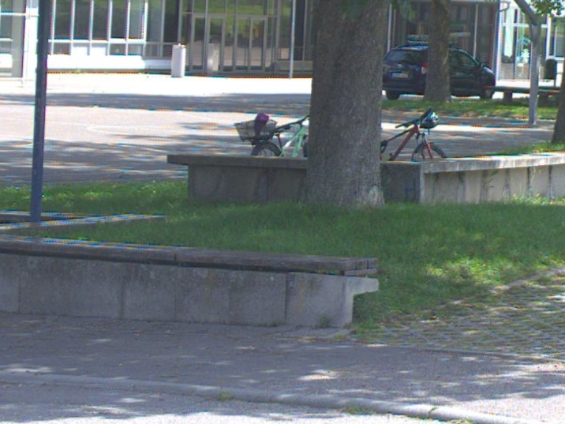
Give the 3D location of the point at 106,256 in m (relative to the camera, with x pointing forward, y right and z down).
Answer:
(17.02, -1.10, 0.27)

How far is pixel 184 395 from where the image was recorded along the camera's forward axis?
45.8 feet

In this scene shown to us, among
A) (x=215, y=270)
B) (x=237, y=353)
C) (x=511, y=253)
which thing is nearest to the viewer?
(x=237, y=353)

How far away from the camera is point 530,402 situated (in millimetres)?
13251

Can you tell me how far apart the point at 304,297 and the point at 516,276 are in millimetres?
2039

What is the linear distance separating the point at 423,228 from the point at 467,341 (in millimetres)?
2847

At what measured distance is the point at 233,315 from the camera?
1652 cm

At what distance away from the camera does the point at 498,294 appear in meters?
17.2

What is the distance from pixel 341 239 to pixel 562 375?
13.3 ft

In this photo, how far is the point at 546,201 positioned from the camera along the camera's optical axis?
74.3ft

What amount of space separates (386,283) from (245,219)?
3.22m

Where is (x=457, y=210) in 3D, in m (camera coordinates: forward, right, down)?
(19.50, 1.26, -0.01)

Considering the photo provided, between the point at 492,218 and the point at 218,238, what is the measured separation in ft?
7.03

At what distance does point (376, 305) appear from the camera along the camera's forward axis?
16.1m

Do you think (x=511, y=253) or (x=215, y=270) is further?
(x=511, y=253)

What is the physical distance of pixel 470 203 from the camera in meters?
21.4

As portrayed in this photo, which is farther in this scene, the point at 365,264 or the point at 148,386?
the point at 365,264

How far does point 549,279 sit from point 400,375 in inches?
143

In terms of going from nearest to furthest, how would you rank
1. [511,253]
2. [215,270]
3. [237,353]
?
1. [237,353]
2. [215,270]
3. [511,253]

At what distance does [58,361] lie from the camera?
49.9ft

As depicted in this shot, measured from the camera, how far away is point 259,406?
538 inches

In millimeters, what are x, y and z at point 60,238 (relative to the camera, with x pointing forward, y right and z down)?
(18516, -1519, 177)

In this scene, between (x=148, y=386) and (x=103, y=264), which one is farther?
(x=103, y=264)
